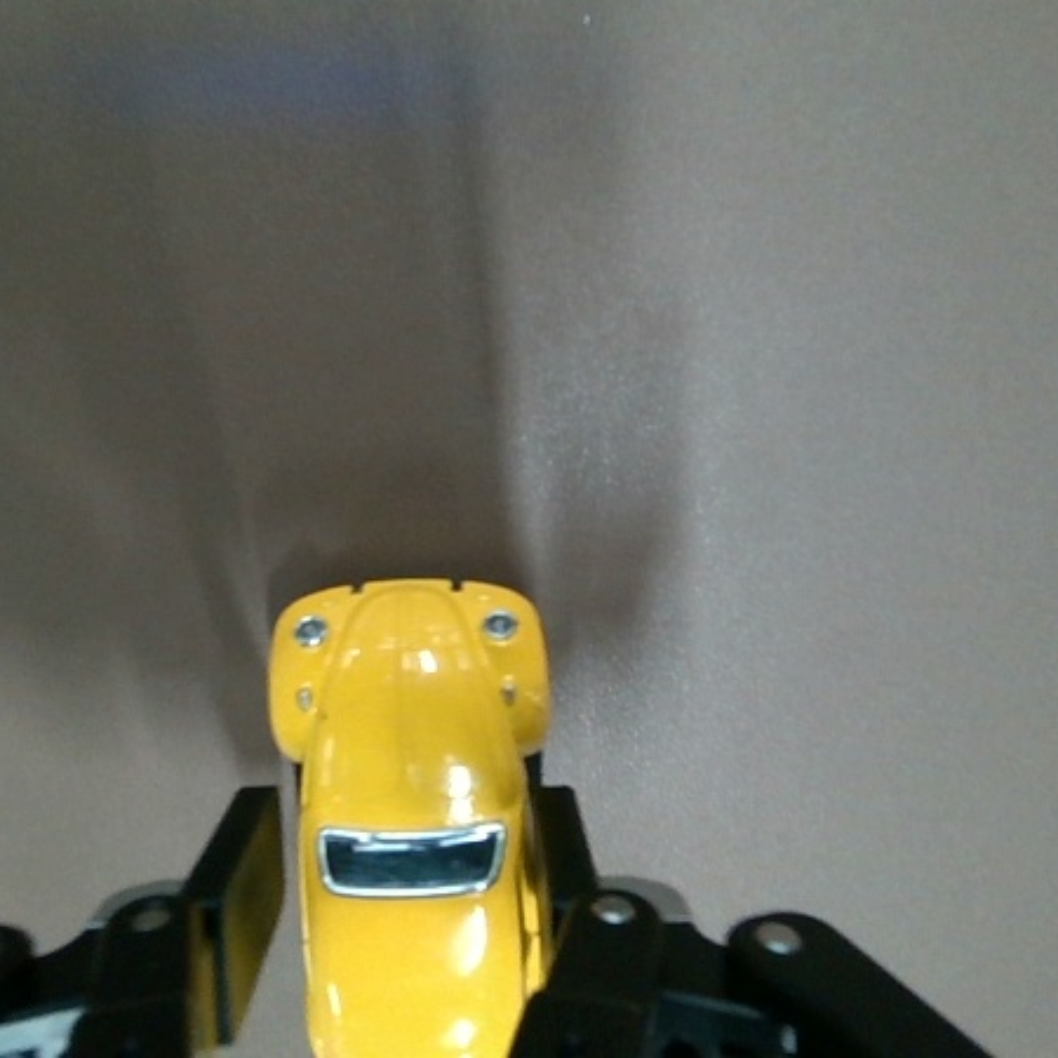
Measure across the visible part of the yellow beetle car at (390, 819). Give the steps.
Physical span ≈ 3.5 cm
Opposite edges: (298, 820), (531, 818)
Span in pixels = √((531 - 298)² + (820 - 818)²) = 233 px
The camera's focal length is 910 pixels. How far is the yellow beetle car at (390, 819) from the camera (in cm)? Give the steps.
Distance = focal length · physical span / span in pixels = 910 · 3.5 / 233 = 13.7 cm
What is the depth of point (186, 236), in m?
0.145
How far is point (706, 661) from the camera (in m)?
0.166
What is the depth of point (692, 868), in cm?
17.8
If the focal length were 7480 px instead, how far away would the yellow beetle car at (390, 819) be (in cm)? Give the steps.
Distance = focal length · physical span / span in pixels = 7480 · 3.5 / 233 = 112.4 cm
